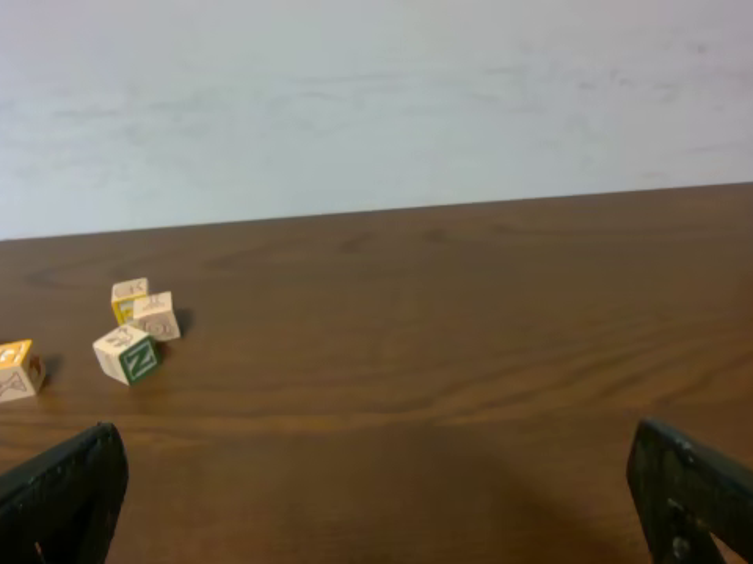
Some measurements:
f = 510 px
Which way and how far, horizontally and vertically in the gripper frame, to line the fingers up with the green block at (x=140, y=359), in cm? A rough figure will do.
17 centimeters left; 14 centimeters down
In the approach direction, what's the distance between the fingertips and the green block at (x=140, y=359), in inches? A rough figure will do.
9 inches
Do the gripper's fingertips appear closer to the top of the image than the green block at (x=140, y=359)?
no
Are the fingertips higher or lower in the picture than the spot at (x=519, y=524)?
higher
